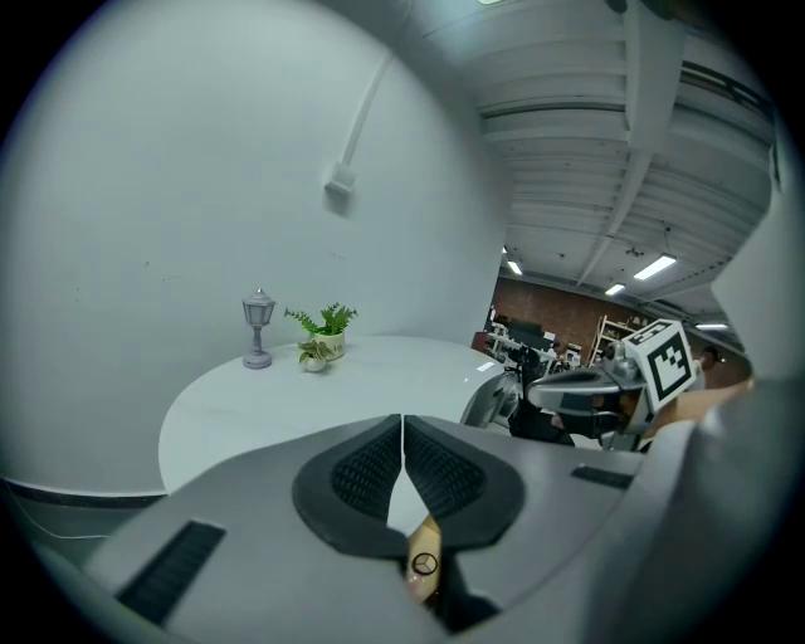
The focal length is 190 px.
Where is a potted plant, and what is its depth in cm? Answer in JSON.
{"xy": [315, 354], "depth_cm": 44.8}
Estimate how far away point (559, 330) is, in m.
4.461
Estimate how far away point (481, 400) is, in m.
1.856
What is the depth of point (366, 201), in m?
0.681
